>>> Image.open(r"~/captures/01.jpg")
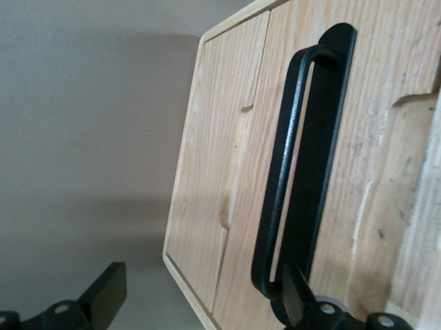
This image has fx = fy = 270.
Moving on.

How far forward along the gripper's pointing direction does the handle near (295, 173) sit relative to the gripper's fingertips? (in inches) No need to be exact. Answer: 1
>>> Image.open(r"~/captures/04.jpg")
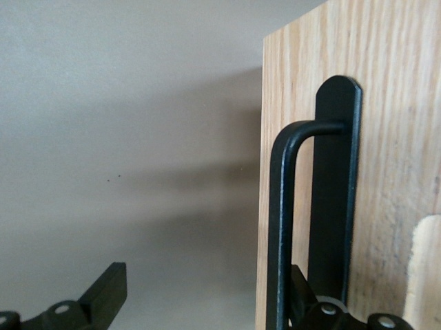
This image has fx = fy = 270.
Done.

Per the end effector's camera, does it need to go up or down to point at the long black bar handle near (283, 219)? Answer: up
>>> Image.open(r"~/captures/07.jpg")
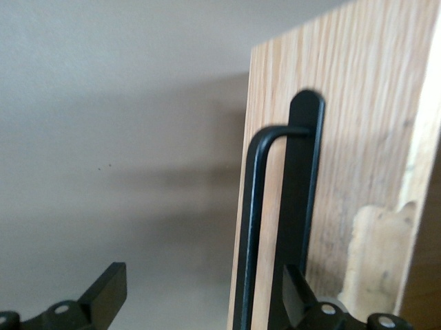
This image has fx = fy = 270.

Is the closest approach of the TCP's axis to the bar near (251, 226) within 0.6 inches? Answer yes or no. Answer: No.
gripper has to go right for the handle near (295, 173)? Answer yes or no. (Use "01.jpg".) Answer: Yes.
